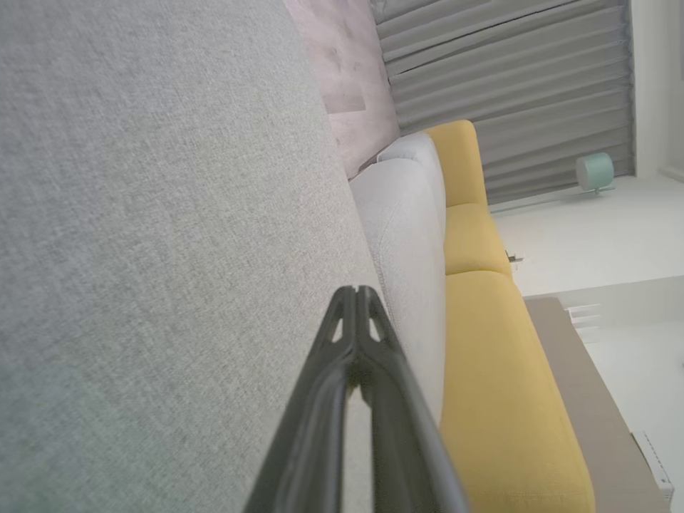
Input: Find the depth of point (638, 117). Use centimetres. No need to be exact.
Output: 296 cm.
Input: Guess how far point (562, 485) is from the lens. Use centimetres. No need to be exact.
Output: 70 cm.
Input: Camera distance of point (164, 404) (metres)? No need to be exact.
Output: 0.13 m.
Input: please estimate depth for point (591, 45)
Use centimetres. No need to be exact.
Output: 288 cm.
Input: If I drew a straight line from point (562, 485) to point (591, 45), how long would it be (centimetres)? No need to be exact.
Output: 359 cm.
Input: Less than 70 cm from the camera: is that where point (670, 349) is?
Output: No.
